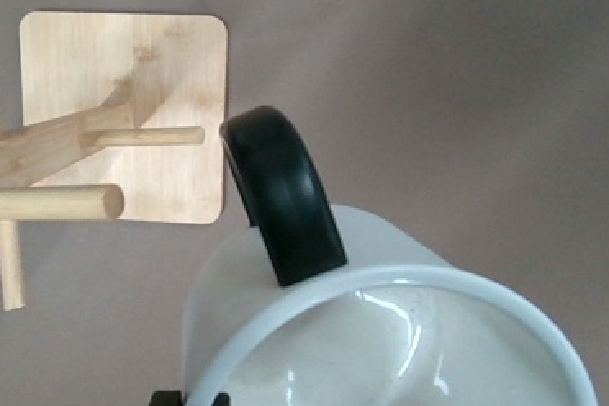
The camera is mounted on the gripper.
est. length of the black handle = 37 mm
line length the cup at column 377, row 365 to the black handle at column 275, row 174 = 106 mm
width of the black handle in scene = 16 mm
further back: the cup or the black handle = the cup
